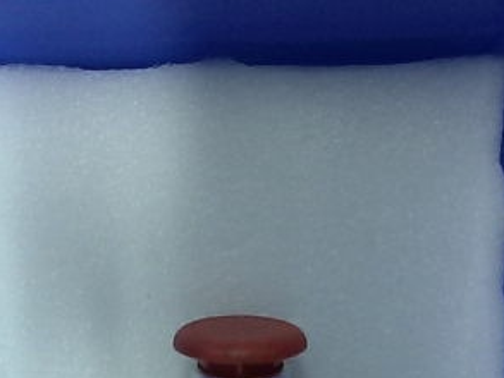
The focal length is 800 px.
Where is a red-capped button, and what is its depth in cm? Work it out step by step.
Position in the image: (245, 346)
Edges: (174, 347), (305, 347)
Size in the image = 305 - 174 = 131 px
Actual size ≈ 3.6 cm
Distance = focal length · actual size / size in the image = 800 · 3.6 / 131 = 22.0 cm
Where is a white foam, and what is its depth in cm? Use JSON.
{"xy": [129, 203], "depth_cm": 24.5}
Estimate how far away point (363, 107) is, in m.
0.24
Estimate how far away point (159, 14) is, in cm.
22.0
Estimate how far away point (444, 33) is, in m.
0.23
